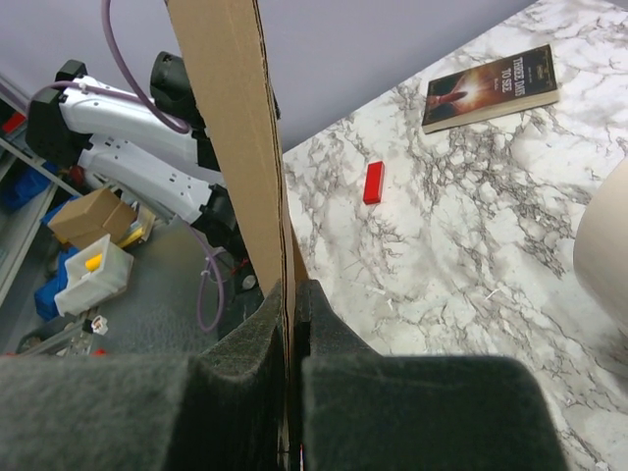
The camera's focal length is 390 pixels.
**which is deeper pixel x=59, y=341 or pixel x=27, y=54**
pixel x=59, y=341

**how far away is pixel x=27, y=54 from pixel x=38, y=189
Use m. No need to be exact. Digits only.**
2.17

**How far is pixel x=550, y=73 from where the picture was taken, in m? No need to be exact. Digits only.**
0.61

**distance pixel x=518, y=228 and pixel x=59, y=341
Use m. No need to be exact. Digits only.**
1.00

**Tell me how far into the scene pixel x=78, y=145 sits, measured from the camera. Use m. No need to be exact. Digits only.**
0.54

**Any idea how far pixel x=478, y=246 is from pixel x=550, y=73, in m? No need to be exact. Digits only.**
0.33

